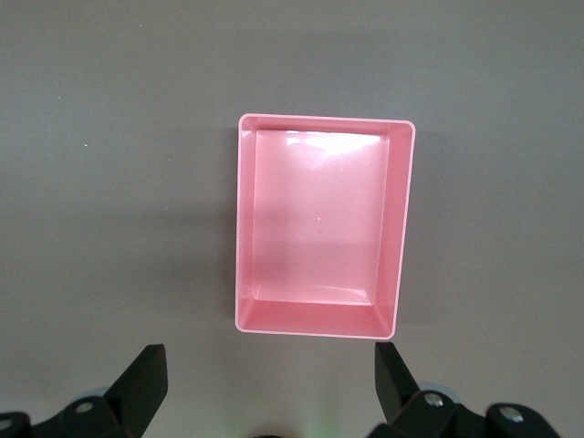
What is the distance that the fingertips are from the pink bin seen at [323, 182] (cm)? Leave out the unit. 44.7
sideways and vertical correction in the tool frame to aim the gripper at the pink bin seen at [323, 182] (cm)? right: 6.4, then up: 7.4
